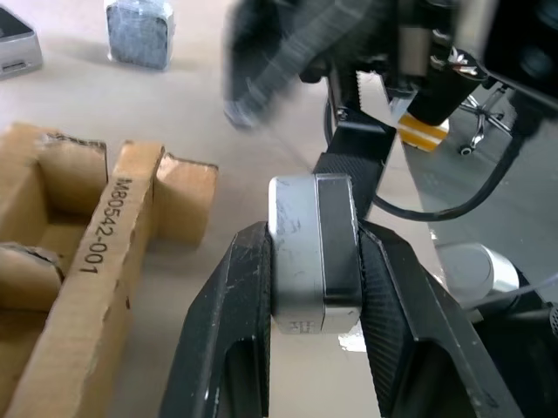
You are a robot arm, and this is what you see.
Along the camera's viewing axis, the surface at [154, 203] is 0.148 m out.
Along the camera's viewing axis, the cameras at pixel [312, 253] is 0.082 m out.
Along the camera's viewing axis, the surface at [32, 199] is 0.131 m out.
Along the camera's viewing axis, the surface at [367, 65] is 0.136 m out.
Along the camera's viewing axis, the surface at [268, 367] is 0.070 m out.
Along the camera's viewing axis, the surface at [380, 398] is 0.070 m out.
